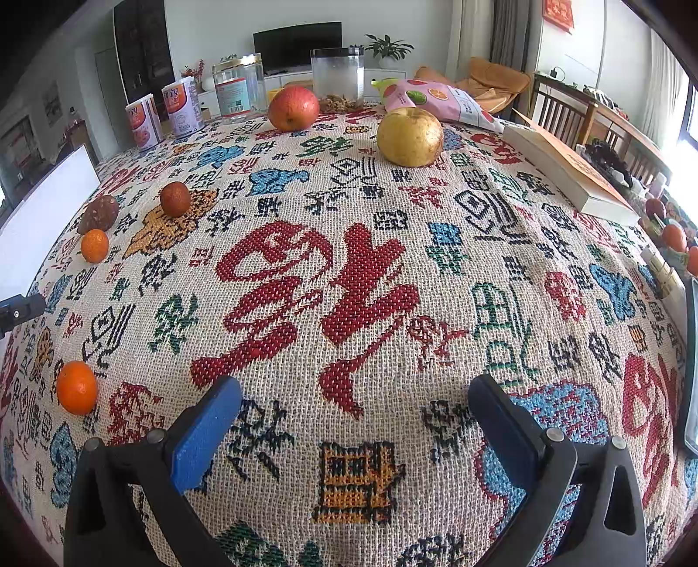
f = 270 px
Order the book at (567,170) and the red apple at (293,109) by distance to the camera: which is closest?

That would be the book.

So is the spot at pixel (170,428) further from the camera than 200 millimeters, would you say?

no

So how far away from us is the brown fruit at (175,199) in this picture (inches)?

7.0 inches or so.

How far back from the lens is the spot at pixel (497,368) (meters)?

About 0.114 meters from the camera.

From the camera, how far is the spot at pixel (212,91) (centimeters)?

About 187.5 centimeters.

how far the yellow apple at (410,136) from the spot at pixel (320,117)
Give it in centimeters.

Just about 22.3 centimeters.

